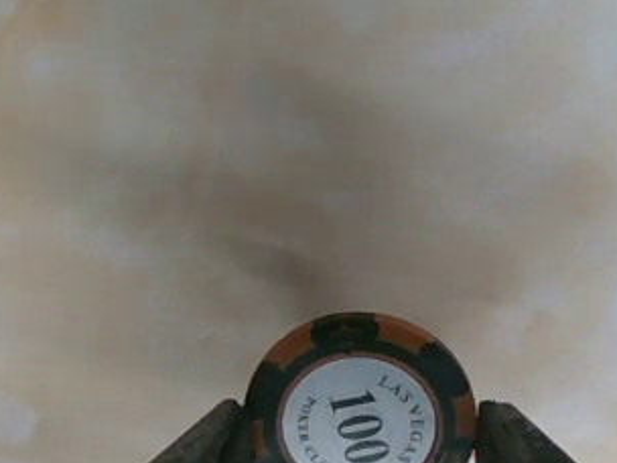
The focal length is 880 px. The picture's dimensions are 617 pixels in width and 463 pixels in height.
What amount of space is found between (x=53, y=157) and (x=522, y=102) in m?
0.086

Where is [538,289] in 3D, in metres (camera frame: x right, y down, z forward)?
(0.043, 0.011, 0.161)

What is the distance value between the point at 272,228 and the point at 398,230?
0.024m

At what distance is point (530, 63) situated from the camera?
0.488 feet

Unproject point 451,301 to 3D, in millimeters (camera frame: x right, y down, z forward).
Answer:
(27, 13, 165)

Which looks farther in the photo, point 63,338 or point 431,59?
point 63,338

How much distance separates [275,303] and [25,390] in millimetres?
58

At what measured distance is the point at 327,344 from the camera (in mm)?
143

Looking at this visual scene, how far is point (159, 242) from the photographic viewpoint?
171 millimetres

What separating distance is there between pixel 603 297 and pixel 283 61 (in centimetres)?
7.3

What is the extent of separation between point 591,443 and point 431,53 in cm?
8.3

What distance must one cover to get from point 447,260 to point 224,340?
0.047m

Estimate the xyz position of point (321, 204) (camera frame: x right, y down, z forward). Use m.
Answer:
(0.003, -0.005, 0.163)

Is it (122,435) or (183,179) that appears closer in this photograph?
(183,179)

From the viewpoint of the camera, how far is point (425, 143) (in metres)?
0.156

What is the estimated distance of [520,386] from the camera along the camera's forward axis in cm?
16.8

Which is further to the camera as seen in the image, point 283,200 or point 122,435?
point 122,435

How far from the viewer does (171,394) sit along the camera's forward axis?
0.182m

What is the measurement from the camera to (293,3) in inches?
6.00

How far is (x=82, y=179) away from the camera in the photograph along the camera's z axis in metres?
0.169

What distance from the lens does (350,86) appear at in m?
0.155
